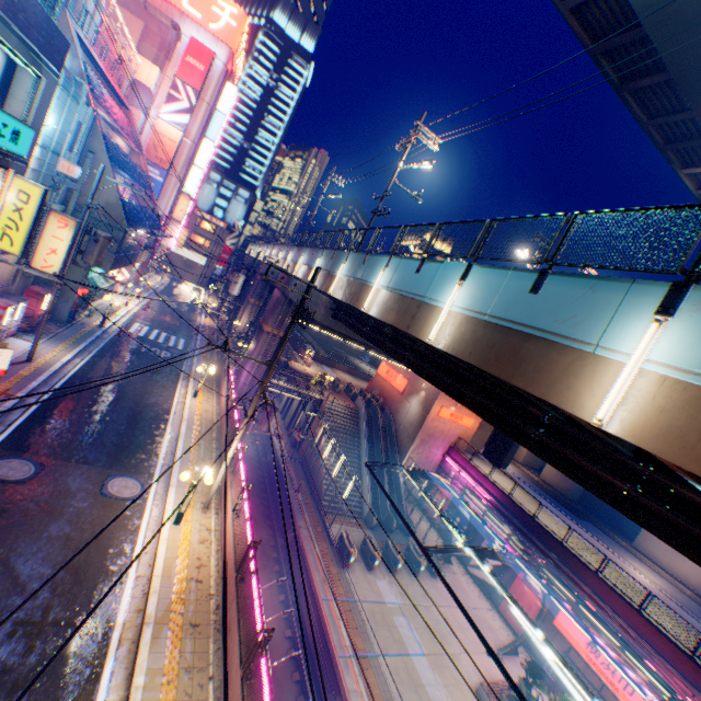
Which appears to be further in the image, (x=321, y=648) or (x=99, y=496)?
(x=321, y=648)

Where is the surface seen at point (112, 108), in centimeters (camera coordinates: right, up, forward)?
(-1725, 1748, 2538)

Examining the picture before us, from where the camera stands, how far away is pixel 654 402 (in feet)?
17.0

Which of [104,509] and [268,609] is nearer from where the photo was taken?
[104,509]

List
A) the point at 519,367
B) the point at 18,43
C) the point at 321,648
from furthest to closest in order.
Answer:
the point at 321,648, the point at 18,43, the point at 519,367

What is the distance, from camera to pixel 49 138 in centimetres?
1513

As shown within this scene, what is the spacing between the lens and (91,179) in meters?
21.5

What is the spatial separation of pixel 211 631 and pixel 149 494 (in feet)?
18.7

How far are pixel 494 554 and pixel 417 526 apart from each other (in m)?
14.5

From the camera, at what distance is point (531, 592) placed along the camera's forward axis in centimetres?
2434

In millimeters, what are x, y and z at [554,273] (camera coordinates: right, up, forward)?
(4326, 1635, 7422)

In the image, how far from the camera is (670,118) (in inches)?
679

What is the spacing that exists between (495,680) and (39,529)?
2306cm

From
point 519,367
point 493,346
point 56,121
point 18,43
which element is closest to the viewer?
point 519,367

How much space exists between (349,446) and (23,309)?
81.6ft

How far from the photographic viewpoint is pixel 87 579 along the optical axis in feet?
30.3

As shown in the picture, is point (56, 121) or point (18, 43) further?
point (56, 121)

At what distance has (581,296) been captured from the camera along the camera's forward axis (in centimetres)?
673

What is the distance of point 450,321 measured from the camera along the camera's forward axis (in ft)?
32.1

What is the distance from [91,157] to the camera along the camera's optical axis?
20969 mm

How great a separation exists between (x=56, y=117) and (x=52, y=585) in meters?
17.7

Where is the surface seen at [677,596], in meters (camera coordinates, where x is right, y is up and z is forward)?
(27.23, -20.48, 29.19)

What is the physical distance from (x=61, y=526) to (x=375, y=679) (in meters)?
15.7
